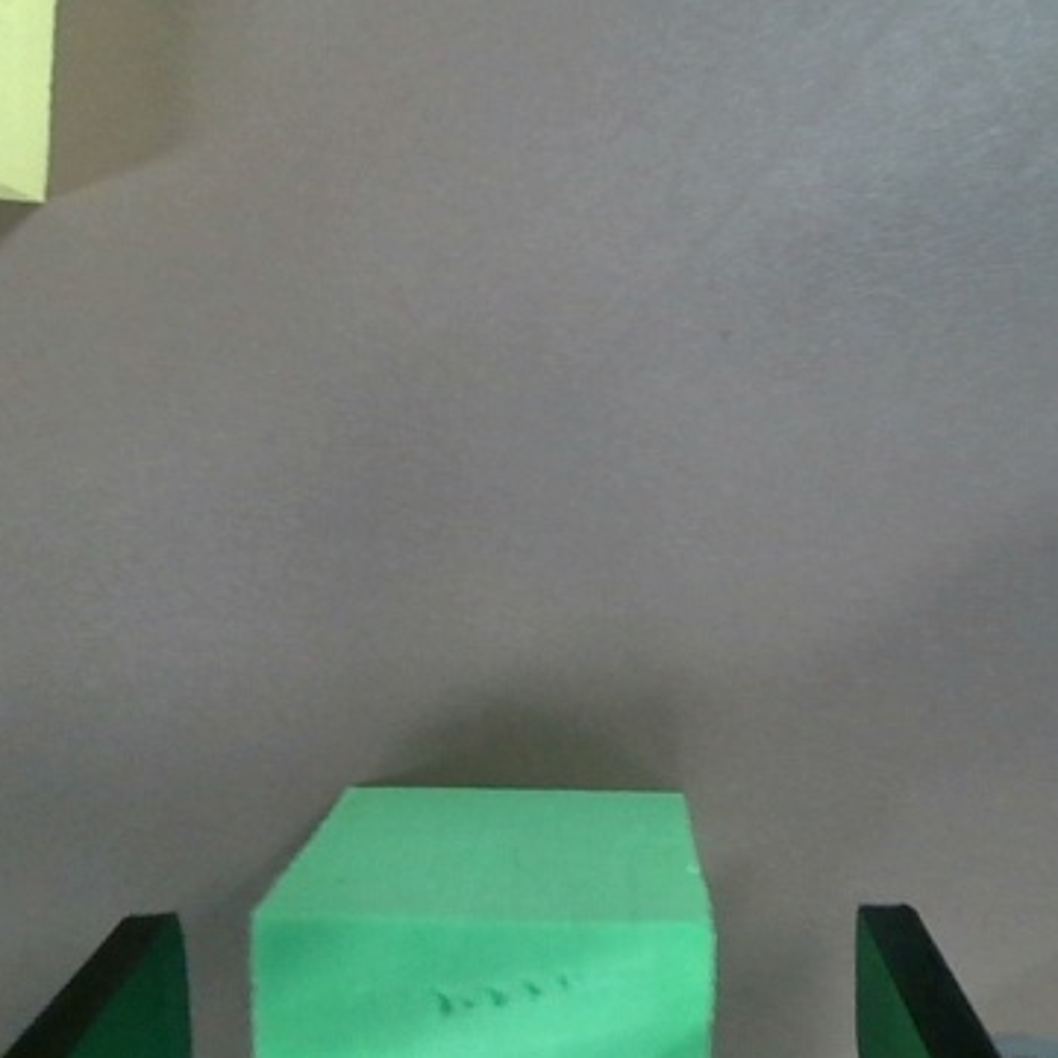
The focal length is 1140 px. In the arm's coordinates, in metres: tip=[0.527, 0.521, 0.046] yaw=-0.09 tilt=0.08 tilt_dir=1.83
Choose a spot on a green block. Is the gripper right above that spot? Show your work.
Green block: pixel (483, 997)
Where the gripper would land: (522, 930)
Offset right in the image ≈ -0.005 m
Offset up in the image ≈ -0.003 m
Image right, in the arm's axes = (cos(yaw), sin(yaw)) = (cos(-0.09), sin(-0.09)) = (0.996, -0.090)
Image up, in the arm's axes = (-sin(yaw), cos(yaw)) = (0.090, 0.996)
Move = offset right × image right + offset up × image up = -0.005 × (0.996, -0.090) + (-0.003) × (0.090, 0.996) = (-0.005, -0.003) m
Goal = tip + move = (0.527, 0.521) + (-0.005, -0.003) = (0.522, 0.518) m
Distance to move = √((-0.005)² + (-0.003)²) = 0.006 m
Lined up (within 0.02 m)? 0.006 < 0.02, so yes
